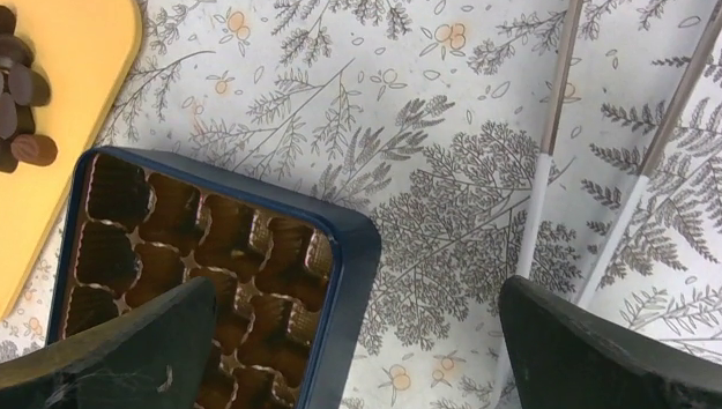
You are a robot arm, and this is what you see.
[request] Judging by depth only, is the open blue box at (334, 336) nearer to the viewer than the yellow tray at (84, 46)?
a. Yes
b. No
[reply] a. Yes
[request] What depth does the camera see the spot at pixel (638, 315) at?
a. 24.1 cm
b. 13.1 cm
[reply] a. 24.1 cm
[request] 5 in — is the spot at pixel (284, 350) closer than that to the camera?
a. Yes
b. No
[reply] b. No
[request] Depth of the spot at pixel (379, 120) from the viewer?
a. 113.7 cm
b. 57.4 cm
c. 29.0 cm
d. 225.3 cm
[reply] c. 29.0 cm
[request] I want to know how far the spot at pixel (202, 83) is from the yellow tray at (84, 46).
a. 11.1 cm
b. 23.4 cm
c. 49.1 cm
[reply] a. 11.1 cm
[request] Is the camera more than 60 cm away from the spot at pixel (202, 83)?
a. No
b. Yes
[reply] a. No
